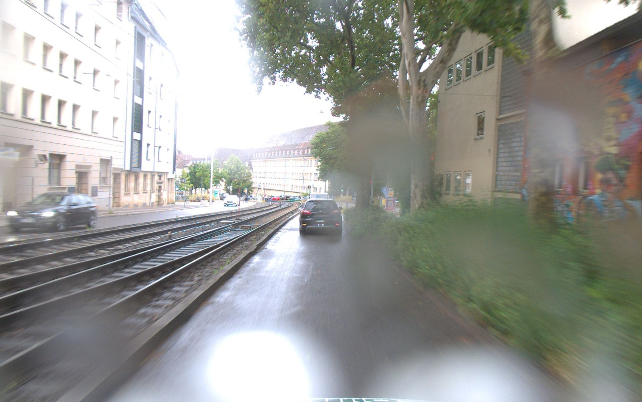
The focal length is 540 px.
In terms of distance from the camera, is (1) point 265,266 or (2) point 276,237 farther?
(2) point 276,237

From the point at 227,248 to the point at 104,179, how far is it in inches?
1207

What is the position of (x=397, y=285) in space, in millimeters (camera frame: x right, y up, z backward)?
(1279, -1505, -9721)

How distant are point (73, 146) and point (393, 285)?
1266 inches

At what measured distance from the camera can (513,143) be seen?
23.6 m

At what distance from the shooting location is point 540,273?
541cm

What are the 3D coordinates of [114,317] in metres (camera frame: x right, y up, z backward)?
(-2.65, -1.42, -6.76)

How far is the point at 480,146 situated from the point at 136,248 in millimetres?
17782

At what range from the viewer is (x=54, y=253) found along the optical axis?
46.4 feet

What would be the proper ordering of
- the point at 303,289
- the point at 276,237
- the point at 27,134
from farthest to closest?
the point at 27,134, the point at 276,237, the point at 303,289

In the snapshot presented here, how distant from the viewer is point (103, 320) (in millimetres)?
6524

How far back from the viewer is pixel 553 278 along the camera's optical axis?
518 centimetres

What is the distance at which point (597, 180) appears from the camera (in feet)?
42.5

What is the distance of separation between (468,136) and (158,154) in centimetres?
3671

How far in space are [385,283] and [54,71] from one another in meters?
30.3

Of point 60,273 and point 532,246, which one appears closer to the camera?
point 532,246

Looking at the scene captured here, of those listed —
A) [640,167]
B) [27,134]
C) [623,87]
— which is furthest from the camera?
[27,134]

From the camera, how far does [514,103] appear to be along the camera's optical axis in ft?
77.9

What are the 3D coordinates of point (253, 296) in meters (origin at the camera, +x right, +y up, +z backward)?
(-1.13, -1.47, -8.39)

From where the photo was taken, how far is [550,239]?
617cm

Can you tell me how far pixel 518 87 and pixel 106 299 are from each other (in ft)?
66.0

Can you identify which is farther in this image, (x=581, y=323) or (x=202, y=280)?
(x=202, y=280)

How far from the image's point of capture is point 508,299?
5.22 m
